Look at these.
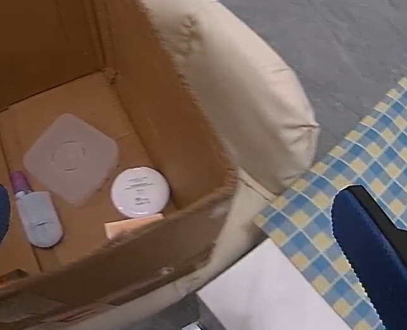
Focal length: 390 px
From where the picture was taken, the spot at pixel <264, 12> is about 1.10 meters away.
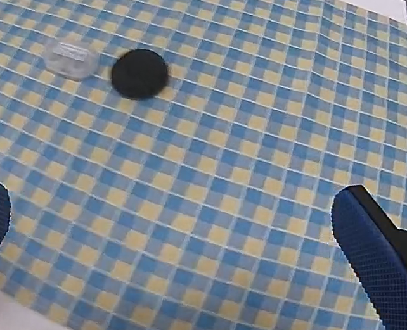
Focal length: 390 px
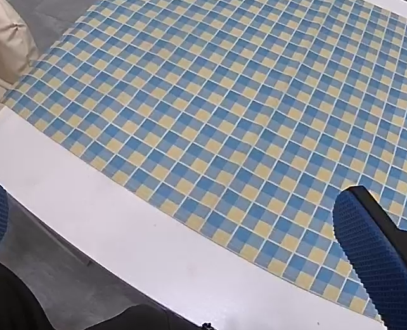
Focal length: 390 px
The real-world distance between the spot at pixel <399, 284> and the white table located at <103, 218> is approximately 0.33 meters.
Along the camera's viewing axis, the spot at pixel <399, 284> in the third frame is 0.08 meters out.
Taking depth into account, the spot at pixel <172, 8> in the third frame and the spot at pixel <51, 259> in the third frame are 0.60 meters apart.
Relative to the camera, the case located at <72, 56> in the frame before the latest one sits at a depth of 0.35 meters.
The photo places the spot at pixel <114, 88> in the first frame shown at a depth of 0.46 meters.
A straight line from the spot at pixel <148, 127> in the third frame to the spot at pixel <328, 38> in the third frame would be 0.27 meters long.
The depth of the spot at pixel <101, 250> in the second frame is 0.30 meters.
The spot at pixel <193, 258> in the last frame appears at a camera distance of 0.36 meters.
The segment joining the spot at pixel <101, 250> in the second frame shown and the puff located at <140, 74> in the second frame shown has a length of 0.16 meters.
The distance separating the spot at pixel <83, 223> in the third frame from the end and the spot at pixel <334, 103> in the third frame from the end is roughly 0.77 meters.
